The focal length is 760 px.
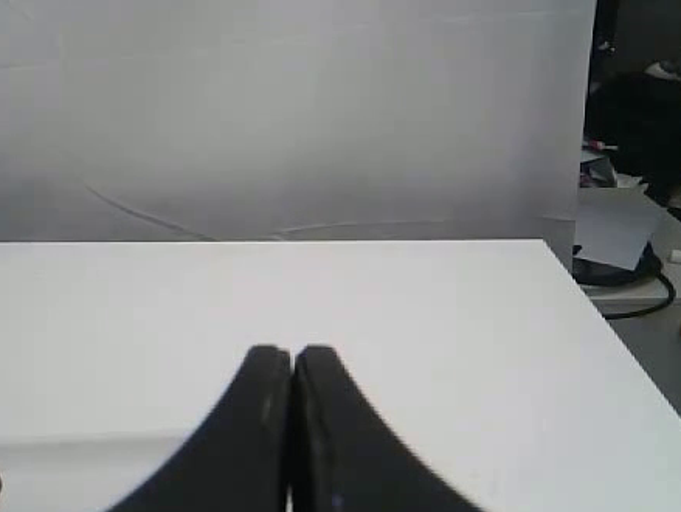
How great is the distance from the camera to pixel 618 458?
46.1 cm

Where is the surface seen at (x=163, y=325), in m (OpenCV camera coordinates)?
(-0.134, 0.052, 0.573)

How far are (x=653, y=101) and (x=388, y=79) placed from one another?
8.857 feet

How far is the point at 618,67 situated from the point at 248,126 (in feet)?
10.556

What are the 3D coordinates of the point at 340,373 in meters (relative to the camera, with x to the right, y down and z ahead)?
(0.000, 0.016, 0.105)

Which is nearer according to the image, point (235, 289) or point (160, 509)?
point (160, 509)

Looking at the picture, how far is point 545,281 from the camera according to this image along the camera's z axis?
66.5cm

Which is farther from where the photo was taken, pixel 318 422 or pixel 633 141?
pixel 633 141

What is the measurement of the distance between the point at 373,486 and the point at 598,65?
378.0 cm

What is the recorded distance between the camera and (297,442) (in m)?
0.102

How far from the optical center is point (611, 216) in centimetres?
119.3

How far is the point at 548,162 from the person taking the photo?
810 mm

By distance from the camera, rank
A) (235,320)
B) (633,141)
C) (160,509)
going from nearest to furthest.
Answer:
(160,509) → (235,320) → (633,141)

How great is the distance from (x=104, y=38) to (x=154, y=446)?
44.9 cm

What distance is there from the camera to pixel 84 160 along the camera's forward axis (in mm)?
775

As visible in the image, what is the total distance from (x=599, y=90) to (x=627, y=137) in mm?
384

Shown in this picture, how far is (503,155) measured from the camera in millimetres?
804

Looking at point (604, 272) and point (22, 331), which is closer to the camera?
point (22, 331)

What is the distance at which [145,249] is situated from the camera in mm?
696

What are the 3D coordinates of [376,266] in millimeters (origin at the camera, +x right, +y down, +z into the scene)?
(31, 9, 680)

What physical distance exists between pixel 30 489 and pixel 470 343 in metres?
0.312

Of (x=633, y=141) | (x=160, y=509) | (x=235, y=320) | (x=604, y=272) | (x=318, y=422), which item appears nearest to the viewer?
(x=160, y=509)

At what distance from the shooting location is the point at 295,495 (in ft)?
0.346
